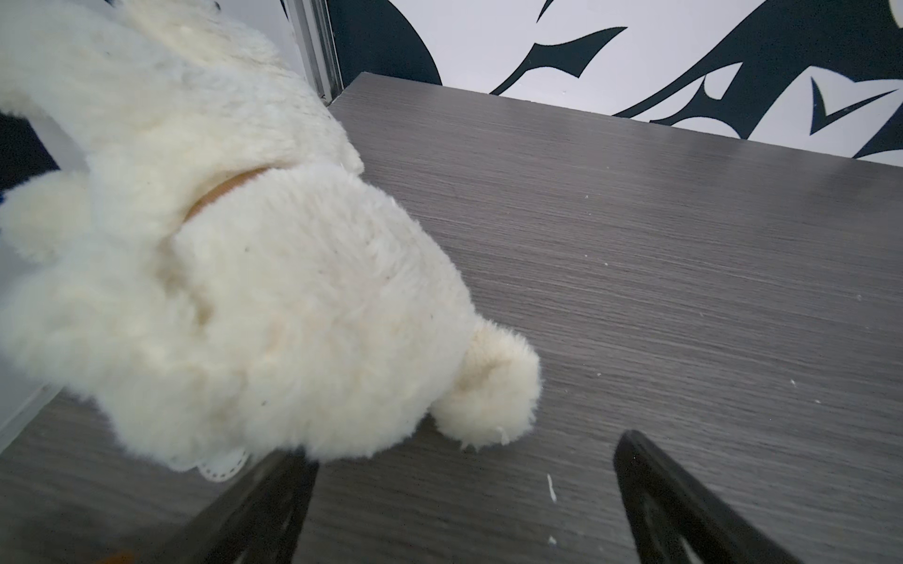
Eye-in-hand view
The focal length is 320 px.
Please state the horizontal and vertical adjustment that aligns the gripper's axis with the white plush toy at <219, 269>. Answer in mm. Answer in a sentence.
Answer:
The alignment correction needed for the white plush toy at <219, 269> in the end effector's frame is 65 mm left and 50 mm up.
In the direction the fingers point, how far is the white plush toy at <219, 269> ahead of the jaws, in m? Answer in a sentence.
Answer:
Projected onto the approach axis, the distance from the fingertips to the white plush toy at <219, 269> comes to 0.015 m.
